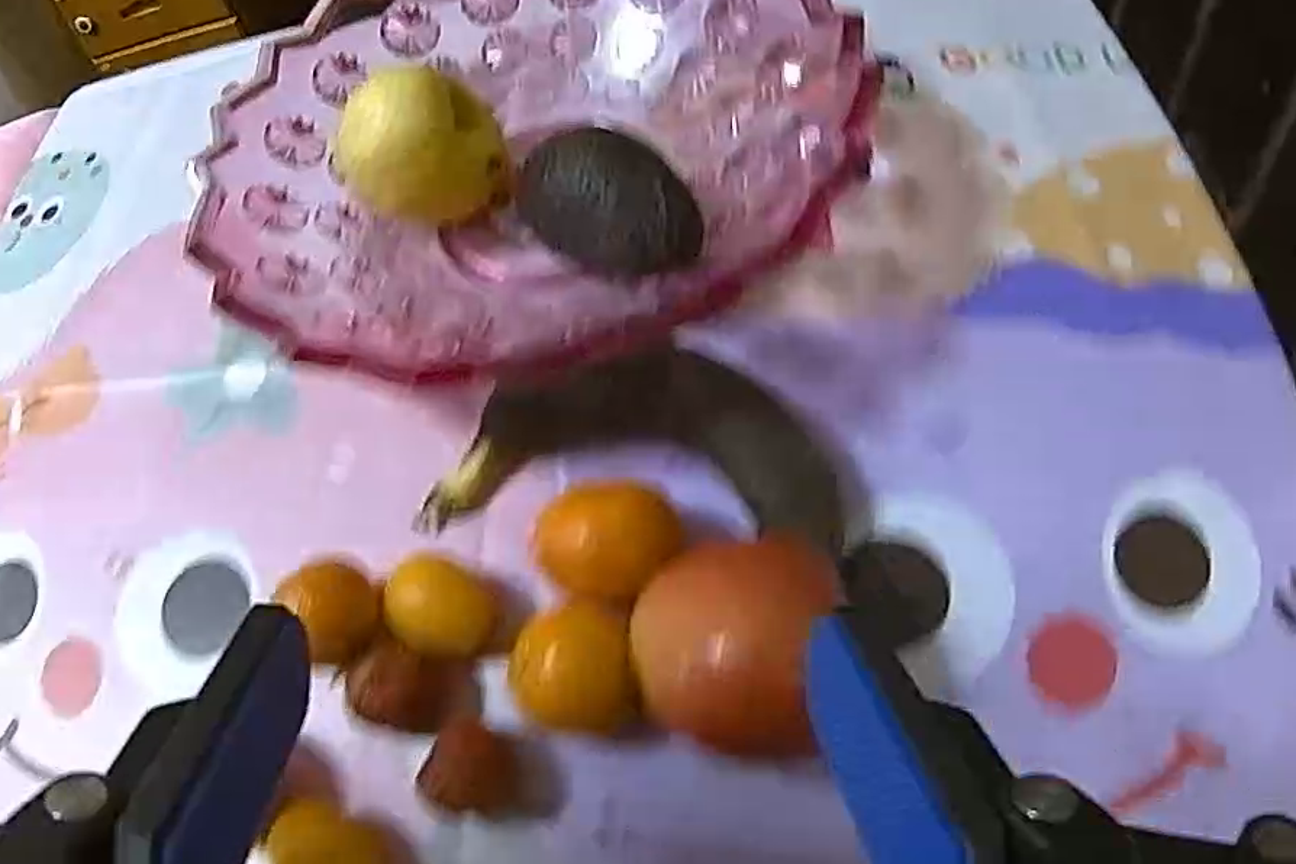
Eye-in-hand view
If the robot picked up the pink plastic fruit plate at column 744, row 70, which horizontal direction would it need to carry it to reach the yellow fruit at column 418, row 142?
left
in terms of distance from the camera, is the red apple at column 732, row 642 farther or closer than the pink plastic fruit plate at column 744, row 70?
closer
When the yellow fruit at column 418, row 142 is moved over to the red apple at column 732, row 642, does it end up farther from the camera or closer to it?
closer
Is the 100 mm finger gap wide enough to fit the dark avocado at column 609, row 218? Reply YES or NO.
YES
